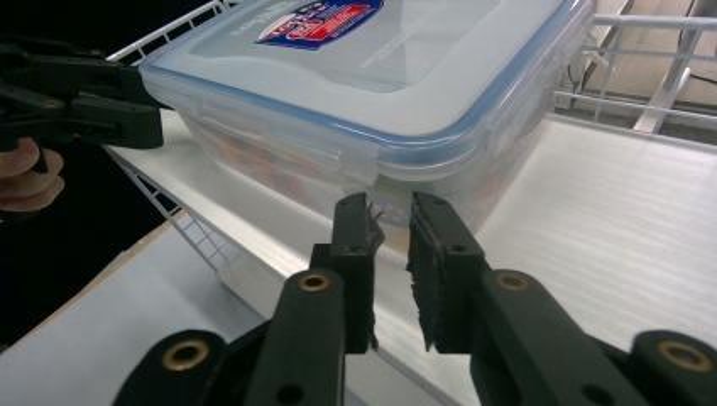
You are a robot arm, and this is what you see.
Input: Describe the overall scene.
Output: A clear plastic container with a blue-edged lid sits on a white shelf with wire racking around it. A black gripper with brass-colored fittings reaches in from the bottom, and another black gripper is held by a hand at the left. A pale surface lies below the shelf, and the background at the left is dark.
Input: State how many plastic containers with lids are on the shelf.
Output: One container
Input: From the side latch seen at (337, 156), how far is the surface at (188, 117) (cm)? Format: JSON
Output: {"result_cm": 11.2}
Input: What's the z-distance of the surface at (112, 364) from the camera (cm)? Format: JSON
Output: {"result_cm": 38.9}
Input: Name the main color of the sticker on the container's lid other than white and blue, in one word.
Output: Red
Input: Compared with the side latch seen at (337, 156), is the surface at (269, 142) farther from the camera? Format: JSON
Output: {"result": true}
